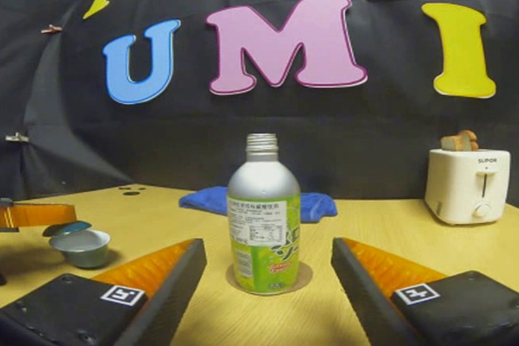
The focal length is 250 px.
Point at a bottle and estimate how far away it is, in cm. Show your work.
Position in the image: (264, 228)
Edges: (226, 214), (301, 214)
Size in the image = 301 - 226 = 75 px
Actual size ≈ 7.2 cm
Depth = focal length · actual size / size in the image = 250 · 7.2 / 75 = 24.0 cm
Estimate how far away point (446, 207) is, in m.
0.366
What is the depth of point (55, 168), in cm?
55.2
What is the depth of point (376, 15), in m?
0.482
